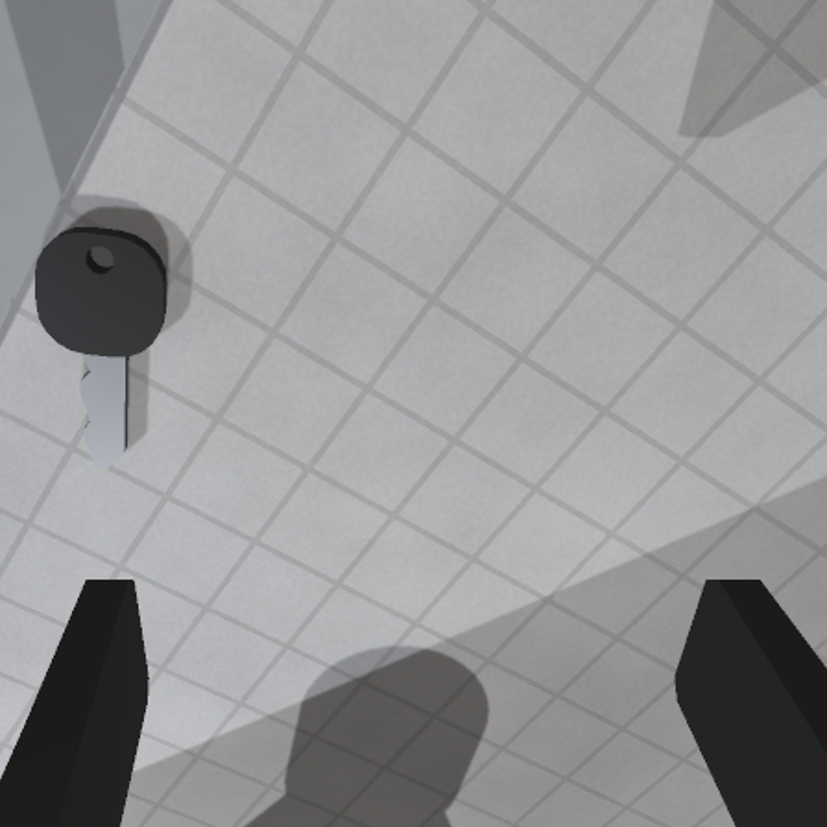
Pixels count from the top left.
**Distance between end-effector fingertips and the key at pixel column 102, row 320?
[1] 0.068 meters
[2] 0.097 meters**
1

**Which way is the spot at pixel column 744, row 152 from the fingertips, left or right, and how far?
[1] left: 0.050 meters
[2] right: 0.050 meters**
2

**How far do you have to raise or lower the gripper, in its own frame, to point straight at the spot at pixel column 606, row 135?
[1] up: 0.036 meters
[2] down: 0.036 meters**
1

**whats the distance gripper tips -> the spot at pixel column 13, row 678
[1] 0.106 meters
[2] 0.211 meters**
1

**Measure the sideways offset of the spot at pixel column 606, row 135 from the jaws.
[1] right: 0.030 meters
[2] left: 0.030 meters**
1

